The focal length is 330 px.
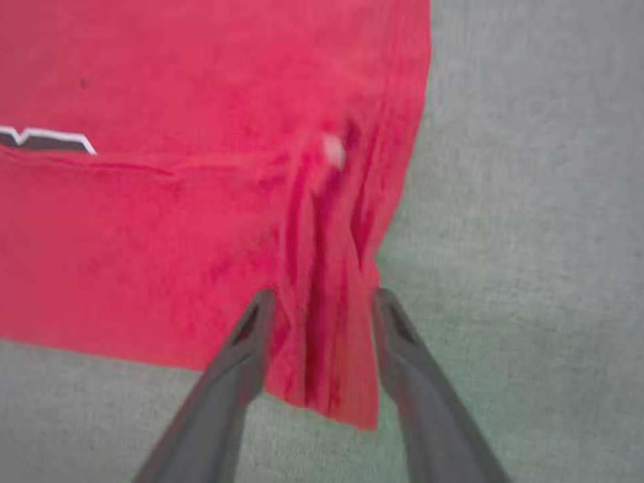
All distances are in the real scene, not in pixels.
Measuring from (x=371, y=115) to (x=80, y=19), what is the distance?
15.1 centimetres

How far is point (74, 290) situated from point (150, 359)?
0.05 metres

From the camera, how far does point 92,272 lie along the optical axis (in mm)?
140

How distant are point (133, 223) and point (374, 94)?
11.7 cm

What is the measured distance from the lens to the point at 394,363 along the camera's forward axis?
0.268 feet

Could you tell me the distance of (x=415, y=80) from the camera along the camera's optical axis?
14.2cm

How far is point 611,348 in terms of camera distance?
0.13 meters

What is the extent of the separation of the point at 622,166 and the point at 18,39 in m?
0.29

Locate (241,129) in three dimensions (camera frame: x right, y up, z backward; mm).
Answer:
(-35, 48, -141)

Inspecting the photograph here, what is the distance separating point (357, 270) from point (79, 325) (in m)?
0.12

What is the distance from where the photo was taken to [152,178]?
14.0 cm

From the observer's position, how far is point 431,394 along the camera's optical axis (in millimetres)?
71

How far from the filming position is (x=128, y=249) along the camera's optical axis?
0.14m

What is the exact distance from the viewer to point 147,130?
14.3 cm

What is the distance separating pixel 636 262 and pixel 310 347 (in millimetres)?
139

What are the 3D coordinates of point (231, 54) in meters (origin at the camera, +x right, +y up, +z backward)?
(-0.041, 0.085, -0.146)

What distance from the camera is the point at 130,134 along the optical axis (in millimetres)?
144

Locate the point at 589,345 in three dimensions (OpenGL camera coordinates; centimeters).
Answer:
(10.7, -4.2, -13.1)
